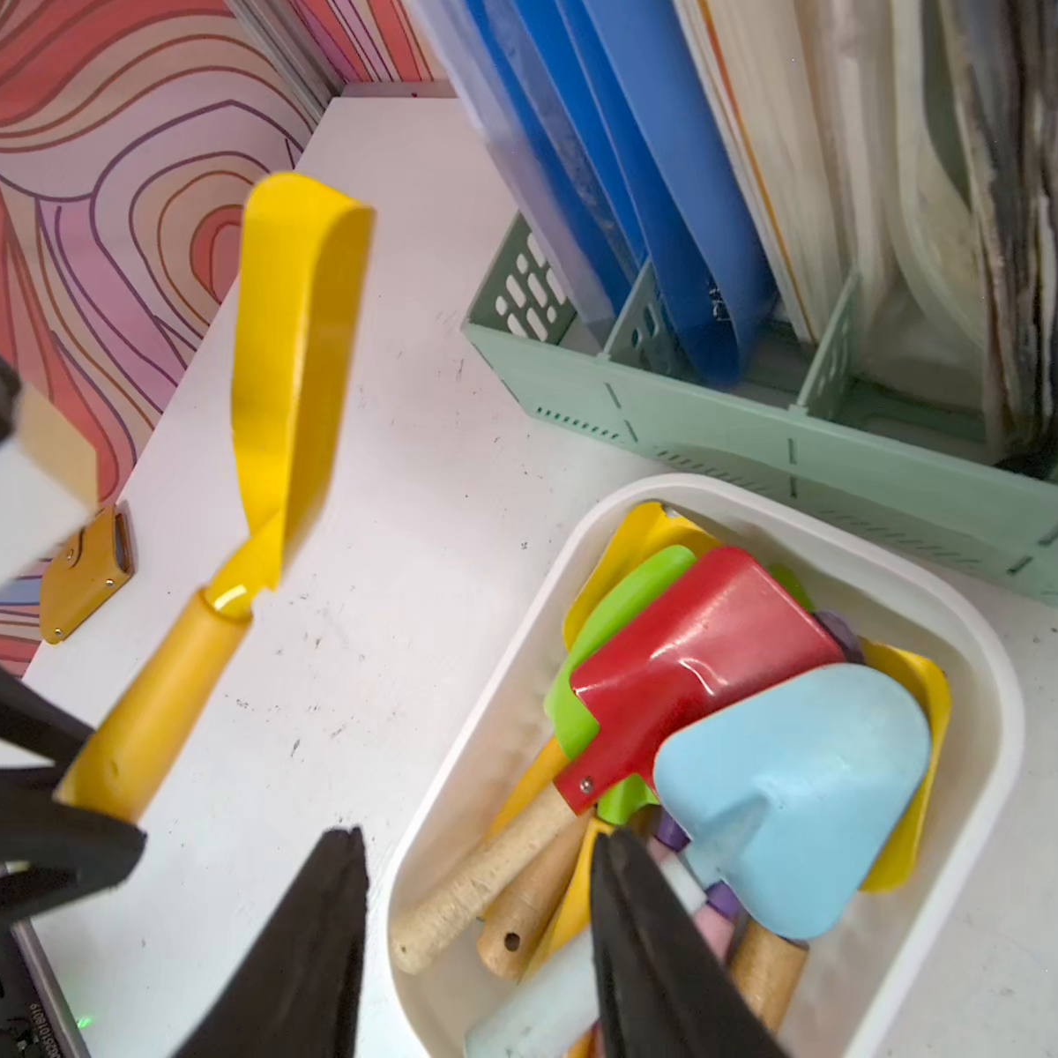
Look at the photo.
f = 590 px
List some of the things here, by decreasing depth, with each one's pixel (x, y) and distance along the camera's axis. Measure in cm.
- white plastic bin: [518, 723], 28.2 cm
- blue folder: [585, 206], 24.7 cm
- red toy shovel: [725, 633], 23.4 cm
- light blue toy shovel: [787, 795], 21.6 cm
- blue folder: [659, 117], 19.7 cm

